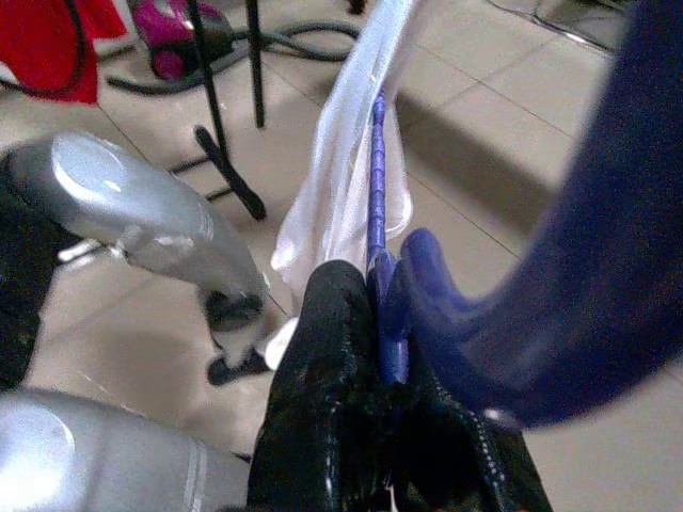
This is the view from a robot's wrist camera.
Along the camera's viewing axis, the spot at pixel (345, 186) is 5.7in out.
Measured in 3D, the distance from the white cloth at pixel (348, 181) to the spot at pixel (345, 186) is 0.1in.
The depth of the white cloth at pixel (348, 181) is 5.8in.
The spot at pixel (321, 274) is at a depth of 3.4in.
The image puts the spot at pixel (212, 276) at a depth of 20.3in.
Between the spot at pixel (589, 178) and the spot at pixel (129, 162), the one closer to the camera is the spot at pixel (589, 178).
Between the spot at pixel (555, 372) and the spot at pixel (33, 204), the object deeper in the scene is the spot at pixel (33, 204).
